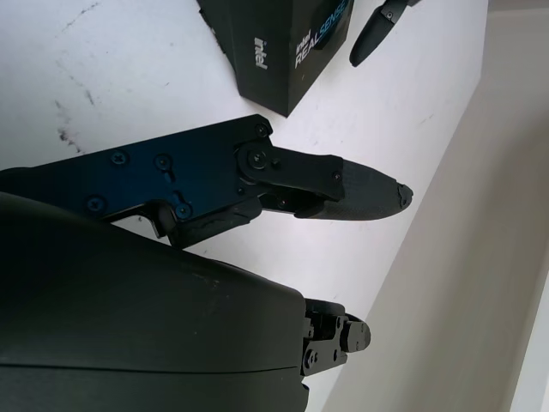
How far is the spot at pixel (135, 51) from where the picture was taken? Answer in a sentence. Relative to the camera, the spot at pixel (135, 51) sits at a depth of 17.4 cm.
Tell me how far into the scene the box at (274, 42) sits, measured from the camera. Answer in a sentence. Seen from the camera, the box at (274, 42) lies at a depth of 18.6 cm.
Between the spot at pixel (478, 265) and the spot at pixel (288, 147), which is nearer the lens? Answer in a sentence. Between the spot at pixel (478, 265) and the spot at pixel (288, 147), the nearer to the camera turns out to be the spot at pixel (288, 147).
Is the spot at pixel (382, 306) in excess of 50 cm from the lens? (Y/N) Y
